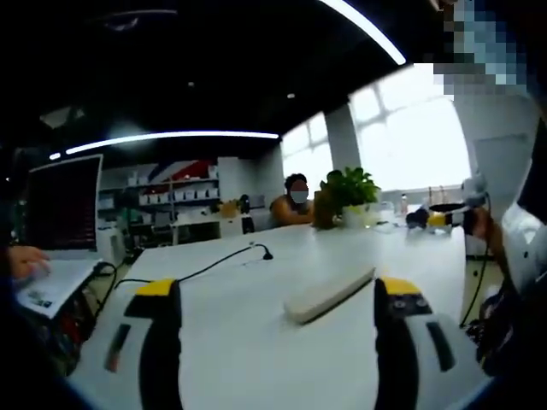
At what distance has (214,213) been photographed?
3.110m

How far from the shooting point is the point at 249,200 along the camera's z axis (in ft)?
13.530

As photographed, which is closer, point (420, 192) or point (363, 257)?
point (363, 257)

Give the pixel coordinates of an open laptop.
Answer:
(64, 209)

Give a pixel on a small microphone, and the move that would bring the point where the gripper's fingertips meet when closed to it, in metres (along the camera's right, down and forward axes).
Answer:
(267, 254), offset (-0.039, 0.135, 0.496)

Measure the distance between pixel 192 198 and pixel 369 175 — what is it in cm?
470.4

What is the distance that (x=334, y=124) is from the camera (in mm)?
3093

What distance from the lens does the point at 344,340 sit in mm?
185

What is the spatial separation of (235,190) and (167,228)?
229.0cm

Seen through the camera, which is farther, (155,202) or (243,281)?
(155,202)

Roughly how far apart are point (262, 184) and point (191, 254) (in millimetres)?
4928

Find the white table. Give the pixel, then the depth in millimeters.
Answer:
(256, 342), 207 millimeters

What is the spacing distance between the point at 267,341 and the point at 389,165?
2.818 metres

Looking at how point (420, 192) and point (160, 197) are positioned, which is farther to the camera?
point (160, 197)

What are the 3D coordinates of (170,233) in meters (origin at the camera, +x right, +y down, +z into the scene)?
(-2.682, 0.759, 3.817)

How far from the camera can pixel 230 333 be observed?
227 mm

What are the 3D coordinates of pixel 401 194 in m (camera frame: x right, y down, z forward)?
(1.800, -0.128, 2.184)

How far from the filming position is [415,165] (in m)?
1.935

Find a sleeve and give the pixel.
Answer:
(521, 248)

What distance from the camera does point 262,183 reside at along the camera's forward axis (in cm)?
559.7

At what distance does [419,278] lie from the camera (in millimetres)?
285
